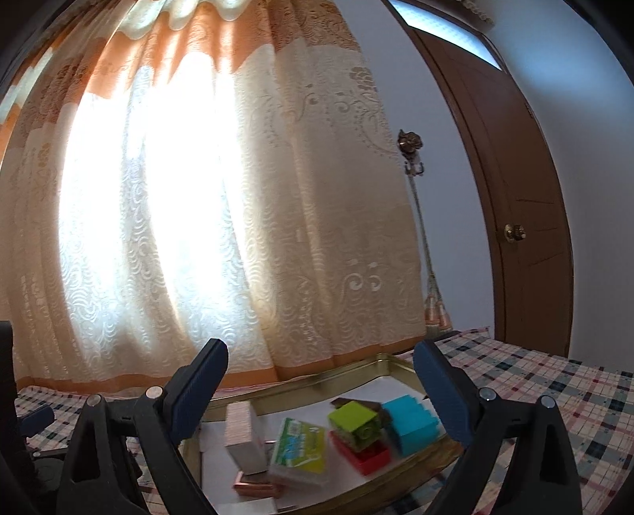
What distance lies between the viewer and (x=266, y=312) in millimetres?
407

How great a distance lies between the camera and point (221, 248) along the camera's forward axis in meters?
0.370

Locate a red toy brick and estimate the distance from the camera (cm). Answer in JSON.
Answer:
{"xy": [366, 456], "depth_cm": 15.7}

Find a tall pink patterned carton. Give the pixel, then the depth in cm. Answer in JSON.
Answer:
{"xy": [243, 440], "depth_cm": 15.6}

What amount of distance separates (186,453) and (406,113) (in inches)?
31.97

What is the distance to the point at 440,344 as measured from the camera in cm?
42.8

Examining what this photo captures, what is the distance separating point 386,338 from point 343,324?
3.96 inches

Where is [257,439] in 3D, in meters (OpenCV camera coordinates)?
(-0.056, 0.166, 0.174)

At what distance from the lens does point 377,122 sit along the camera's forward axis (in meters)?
0.430

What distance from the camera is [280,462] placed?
0.145 meters

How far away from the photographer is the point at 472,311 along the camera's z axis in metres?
0.567

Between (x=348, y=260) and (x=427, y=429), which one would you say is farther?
(x=348, y=260)

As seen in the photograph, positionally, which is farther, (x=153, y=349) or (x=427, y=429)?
(x=153, y=349)

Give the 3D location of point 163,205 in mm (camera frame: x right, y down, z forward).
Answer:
(-265, -93, 358)

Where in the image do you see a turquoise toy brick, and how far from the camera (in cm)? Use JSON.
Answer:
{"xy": [412, 422], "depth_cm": 17.8}

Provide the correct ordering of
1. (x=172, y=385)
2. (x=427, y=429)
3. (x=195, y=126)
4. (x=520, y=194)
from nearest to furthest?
(x=172, y=385) → (x=427, y=429) → (x=195, y=126) → (x=520, y=194)

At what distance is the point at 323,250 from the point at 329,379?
0.680 ft

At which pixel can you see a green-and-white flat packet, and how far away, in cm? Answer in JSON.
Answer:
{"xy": [301, 446], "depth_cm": 17.2}

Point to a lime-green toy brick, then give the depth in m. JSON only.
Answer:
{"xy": [354, 424], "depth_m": 0.174}

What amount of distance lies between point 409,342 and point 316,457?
1.159ft

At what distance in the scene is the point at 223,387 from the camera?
377 millimetres

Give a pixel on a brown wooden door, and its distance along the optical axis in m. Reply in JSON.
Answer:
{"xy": [515, 221], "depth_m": 0.603}

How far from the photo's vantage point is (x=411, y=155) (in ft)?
1.794
